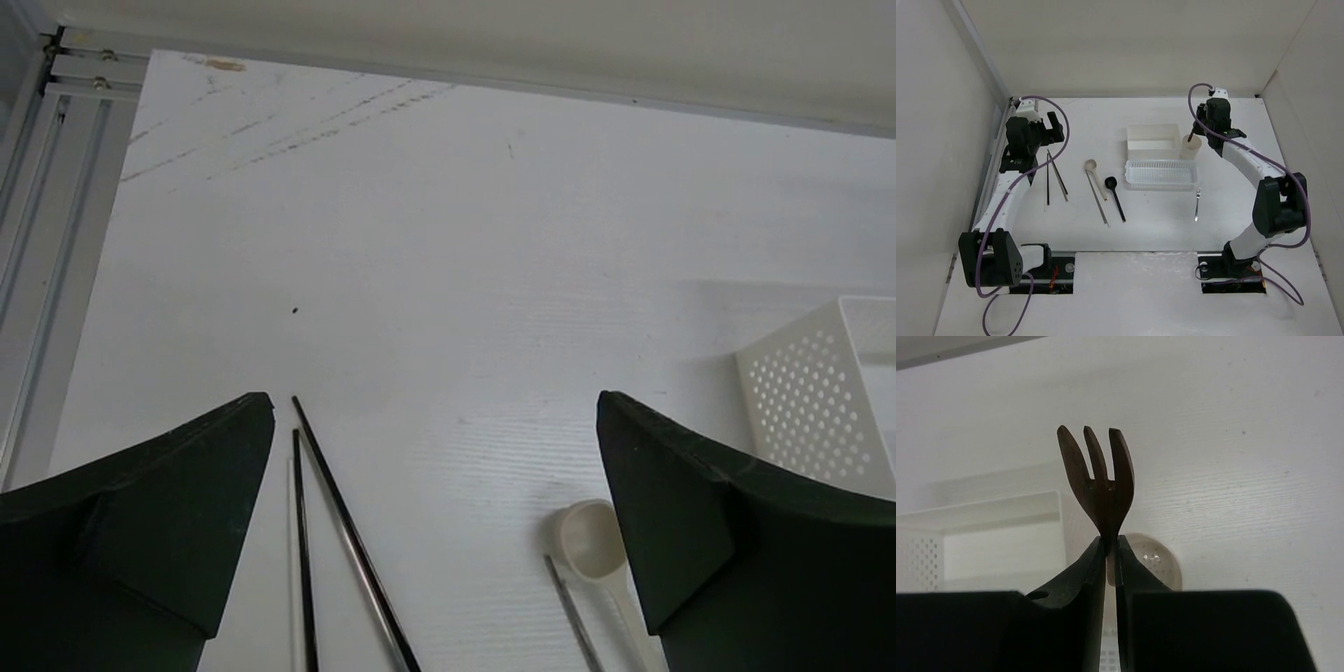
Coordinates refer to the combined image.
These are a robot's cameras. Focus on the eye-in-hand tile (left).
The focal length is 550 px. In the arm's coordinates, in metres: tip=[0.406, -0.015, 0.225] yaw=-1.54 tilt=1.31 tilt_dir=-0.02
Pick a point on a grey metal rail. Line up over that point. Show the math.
Grey metal rail: pixel (55, 266)
Spot straight below the gripper: (387, 505)
Error right in the image ≈ -0.235 m
Error up in the image ≈ 0.156 m
Image right, in the arm's axes = (cos(yaw), sin(yaw)) = (cos(-1.54), sin(-1.54)) = (0.031, -1.000)
Image up, in the arm's axes = (-sin(yaw), cos(yaw)) = (1.000, 0.031)
Move = error right * image right + error up * image up = -0.235 * (0.031, -1.000) + 0.156 * (1.000, 0.031) = (0.149, 0.240) m
Target = tip + move = (0.406, -0.015) + (0.149, 0.240) = (0.555, 0.225) m
Distance to move = sqrt(0.149^2 + 0.240^2) = 0.282 m
Lined up before the move (within 0.02 m)? 0.282 >= 0.02, so no
